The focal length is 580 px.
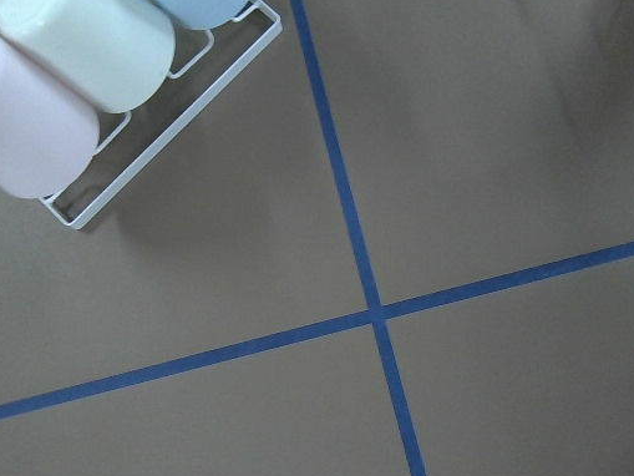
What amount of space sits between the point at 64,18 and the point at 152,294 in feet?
0.646

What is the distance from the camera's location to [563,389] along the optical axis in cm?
38.8

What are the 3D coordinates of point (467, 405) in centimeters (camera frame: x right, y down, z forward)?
(10.2, 11.4, 39.1)

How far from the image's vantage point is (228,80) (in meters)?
0.457

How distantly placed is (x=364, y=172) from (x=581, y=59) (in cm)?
18.3

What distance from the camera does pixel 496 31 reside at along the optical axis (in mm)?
449

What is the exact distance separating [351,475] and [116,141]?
30.6 cm

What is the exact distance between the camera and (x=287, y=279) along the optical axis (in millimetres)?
421

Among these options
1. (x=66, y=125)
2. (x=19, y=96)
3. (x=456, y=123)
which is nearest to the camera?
(x=19, y=96)

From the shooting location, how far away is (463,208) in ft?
1.382

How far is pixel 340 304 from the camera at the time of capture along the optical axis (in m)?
0.414

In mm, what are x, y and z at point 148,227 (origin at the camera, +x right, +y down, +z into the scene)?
(-128, -8, 440)

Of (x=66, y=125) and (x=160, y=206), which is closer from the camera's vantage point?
(x=66, y=125)

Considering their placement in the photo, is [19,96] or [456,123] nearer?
[19,96]

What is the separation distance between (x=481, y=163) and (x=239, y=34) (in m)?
0.215

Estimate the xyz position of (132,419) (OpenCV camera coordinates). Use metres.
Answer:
(-0.132, 0.130, 0.409)

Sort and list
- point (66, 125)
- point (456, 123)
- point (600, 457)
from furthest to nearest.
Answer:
point (456, 123) > point (600, 457) > point (66, 125)

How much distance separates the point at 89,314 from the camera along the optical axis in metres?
0.429

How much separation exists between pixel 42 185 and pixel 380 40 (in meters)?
0.269

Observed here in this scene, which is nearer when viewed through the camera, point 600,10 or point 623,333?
point 623,333

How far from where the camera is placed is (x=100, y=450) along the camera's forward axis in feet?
1.332

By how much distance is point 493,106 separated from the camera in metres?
0.436

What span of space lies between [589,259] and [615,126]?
0.333 feet
